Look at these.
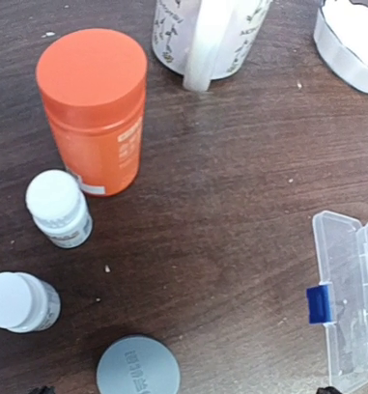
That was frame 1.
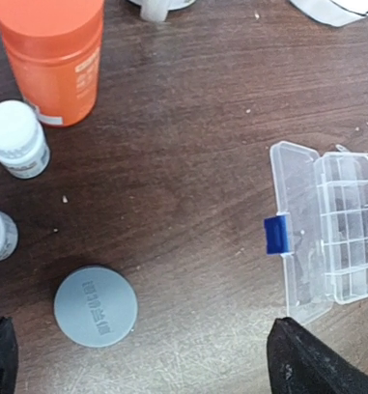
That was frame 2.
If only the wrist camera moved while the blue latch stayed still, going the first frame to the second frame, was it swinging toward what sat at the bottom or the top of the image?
The bottom.
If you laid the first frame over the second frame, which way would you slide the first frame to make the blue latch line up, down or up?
Up.
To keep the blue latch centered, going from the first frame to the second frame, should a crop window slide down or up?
Up.
